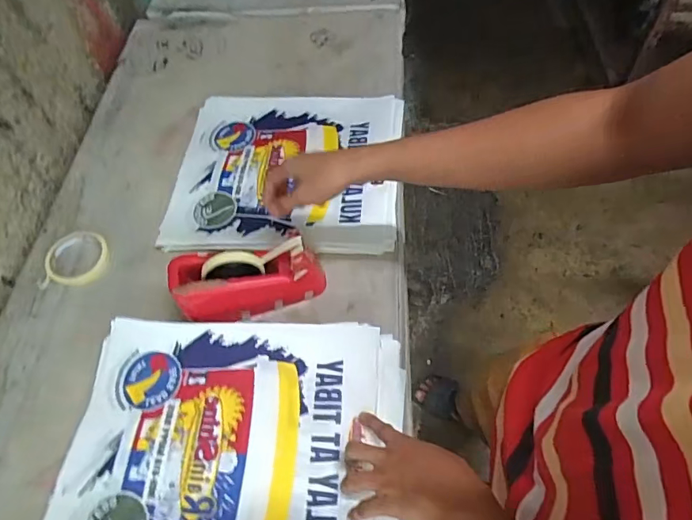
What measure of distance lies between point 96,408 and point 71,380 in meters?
0.097

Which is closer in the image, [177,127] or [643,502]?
[643,502]

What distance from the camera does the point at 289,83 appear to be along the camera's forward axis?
100.9cm

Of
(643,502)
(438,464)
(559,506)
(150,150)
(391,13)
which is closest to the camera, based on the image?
(643,502)

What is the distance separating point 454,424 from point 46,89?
1.249 m

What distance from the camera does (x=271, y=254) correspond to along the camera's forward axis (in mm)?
613

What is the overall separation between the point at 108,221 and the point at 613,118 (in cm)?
76.7

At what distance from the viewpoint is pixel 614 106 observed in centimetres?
38.0

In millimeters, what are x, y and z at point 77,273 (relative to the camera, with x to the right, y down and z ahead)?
(-441, 23, 749)

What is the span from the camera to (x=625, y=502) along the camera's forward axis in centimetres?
29.7

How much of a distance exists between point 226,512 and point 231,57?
918 mm

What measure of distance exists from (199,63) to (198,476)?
884mm

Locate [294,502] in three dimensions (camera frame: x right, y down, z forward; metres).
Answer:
(-0.057, 0.273, 0.512)

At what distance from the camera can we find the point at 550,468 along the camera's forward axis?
397 millimetres

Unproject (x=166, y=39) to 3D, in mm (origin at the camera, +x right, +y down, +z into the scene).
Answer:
(-425, -523, 1078)

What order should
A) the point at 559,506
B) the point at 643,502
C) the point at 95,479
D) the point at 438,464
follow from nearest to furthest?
the point at 643,502 → the point at 559,506 → the point at 438,464 → the point at 95,479

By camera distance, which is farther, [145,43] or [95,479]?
[145,43]

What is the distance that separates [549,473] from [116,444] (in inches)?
19.36

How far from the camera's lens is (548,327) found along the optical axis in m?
1.441

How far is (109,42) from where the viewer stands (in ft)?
3.624

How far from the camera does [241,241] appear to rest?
741 millimetres

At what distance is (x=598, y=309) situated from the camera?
56.56 inches

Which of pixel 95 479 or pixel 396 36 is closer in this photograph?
pixel 95 479
